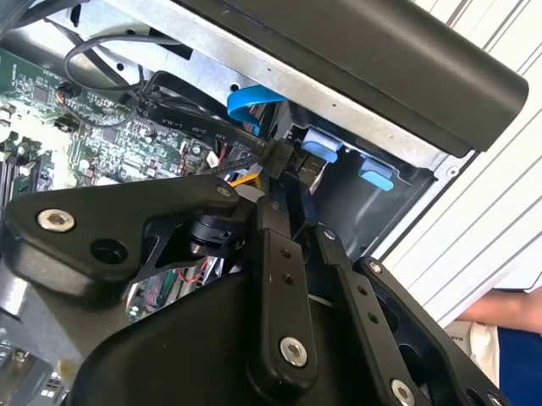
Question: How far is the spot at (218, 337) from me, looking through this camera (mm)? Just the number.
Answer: 68

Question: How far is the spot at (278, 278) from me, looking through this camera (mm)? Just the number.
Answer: 82

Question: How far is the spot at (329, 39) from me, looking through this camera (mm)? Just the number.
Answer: 116

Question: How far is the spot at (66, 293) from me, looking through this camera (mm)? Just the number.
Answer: 64

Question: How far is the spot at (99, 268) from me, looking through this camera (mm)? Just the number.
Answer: 64

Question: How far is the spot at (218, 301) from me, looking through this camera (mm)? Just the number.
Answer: 77

